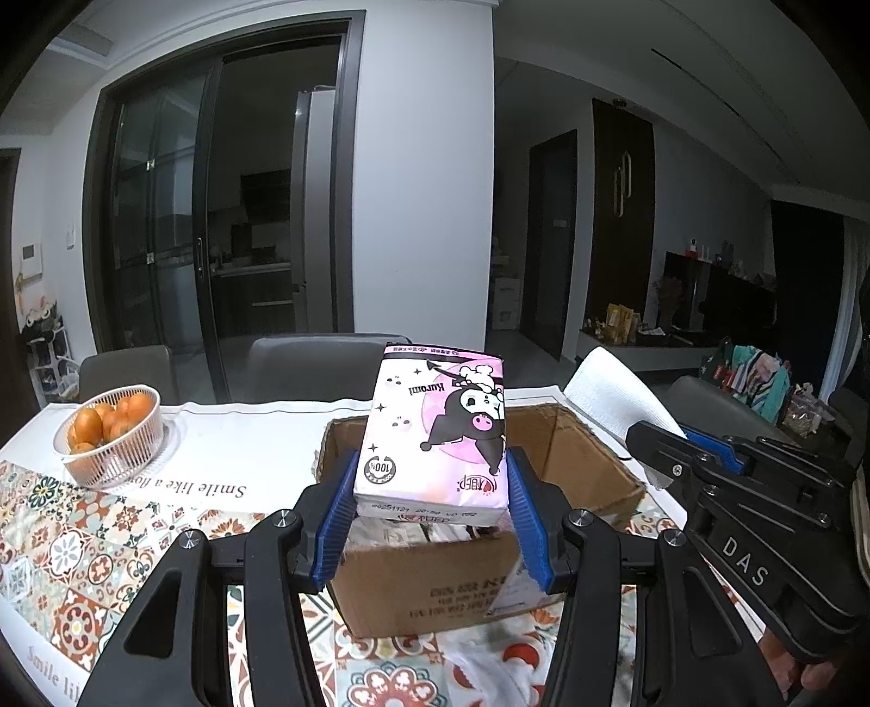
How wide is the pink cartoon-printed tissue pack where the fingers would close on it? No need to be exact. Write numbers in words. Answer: five centimetres
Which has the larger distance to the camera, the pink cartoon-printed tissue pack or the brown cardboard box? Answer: the brown cardboard box
